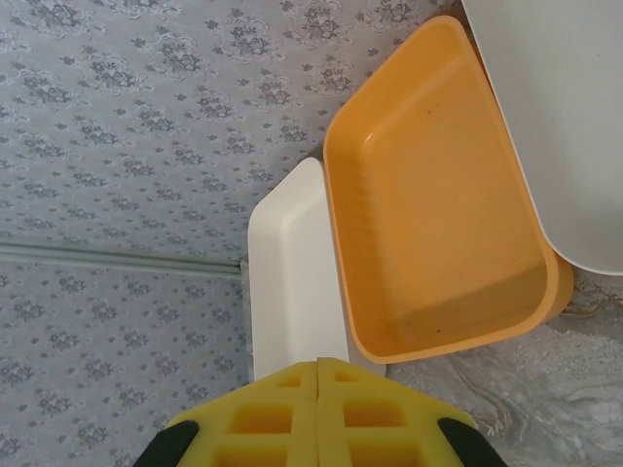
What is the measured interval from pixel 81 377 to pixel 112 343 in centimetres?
8.0

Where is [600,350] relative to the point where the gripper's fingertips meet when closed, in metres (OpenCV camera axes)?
(0.237, 0.061, 0.218)

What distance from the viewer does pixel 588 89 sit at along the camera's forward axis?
339 millimetres

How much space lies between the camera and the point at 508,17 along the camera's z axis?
1.307 feet

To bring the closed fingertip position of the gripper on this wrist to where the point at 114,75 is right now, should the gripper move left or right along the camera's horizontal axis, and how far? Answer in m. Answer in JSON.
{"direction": "left", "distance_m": 0.245}

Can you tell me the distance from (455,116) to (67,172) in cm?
58.5

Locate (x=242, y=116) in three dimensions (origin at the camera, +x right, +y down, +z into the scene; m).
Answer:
(-0.102, -0.172, 0.554)

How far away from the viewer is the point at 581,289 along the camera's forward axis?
1.077 ft

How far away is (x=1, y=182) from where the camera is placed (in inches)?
23.55

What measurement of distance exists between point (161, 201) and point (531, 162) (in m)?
0.61

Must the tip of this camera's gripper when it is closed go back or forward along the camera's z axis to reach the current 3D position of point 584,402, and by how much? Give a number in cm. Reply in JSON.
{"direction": "forward", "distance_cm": 22.2}

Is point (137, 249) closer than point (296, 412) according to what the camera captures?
No

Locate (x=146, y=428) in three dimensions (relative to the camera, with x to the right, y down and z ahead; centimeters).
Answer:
(-32.7, 38.3, 74.0)

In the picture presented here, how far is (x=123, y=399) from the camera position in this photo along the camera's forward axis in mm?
741

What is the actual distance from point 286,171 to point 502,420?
0.49m

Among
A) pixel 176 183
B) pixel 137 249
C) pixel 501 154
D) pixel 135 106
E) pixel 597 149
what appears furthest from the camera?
pixel 137 249

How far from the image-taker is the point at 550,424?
0.33 meters

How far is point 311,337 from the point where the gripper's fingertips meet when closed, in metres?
0.58

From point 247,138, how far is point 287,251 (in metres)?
0.25

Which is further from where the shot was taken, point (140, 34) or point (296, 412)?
point (140, 34)

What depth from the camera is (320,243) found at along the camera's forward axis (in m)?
0.67

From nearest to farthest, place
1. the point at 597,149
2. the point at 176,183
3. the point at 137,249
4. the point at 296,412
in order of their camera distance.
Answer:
the point at 296,412, the point at 597,149, the point at 176,183, the point at 137,249

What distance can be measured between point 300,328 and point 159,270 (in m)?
0.41

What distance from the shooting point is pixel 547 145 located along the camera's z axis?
0.35 m

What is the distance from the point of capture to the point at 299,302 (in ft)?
2.28

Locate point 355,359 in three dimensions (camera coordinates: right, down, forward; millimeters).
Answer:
(52, 151, 457)

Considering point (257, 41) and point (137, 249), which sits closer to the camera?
point (257, 41)
